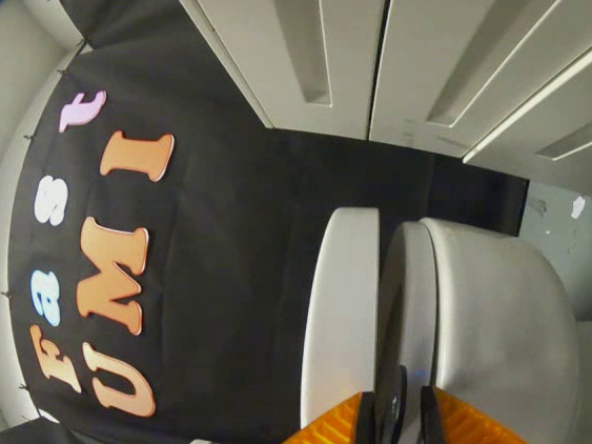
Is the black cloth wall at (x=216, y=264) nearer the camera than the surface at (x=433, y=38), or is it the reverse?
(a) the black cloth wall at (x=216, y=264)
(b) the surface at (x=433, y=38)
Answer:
(b)
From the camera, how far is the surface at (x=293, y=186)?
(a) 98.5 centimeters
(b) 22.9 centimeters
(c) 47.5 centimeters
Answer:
(a)
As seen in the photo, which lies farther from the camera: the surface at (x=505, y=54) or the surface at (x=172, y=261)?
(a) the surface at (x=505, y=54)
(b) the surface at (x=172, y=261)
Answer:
(b)
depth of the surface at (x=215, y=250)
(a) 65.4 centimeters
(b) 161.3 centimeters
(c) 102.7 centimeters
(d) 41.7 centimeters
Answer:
(c)
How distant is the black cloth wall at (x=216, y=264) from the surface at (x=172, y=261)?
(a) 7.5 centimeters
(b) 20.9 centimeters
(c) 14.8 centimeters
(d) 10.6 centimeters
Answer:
(c)
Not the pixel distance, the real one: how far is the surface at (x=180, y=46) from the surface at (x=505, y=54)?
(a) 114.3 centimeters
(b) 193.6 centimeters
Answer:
(a)
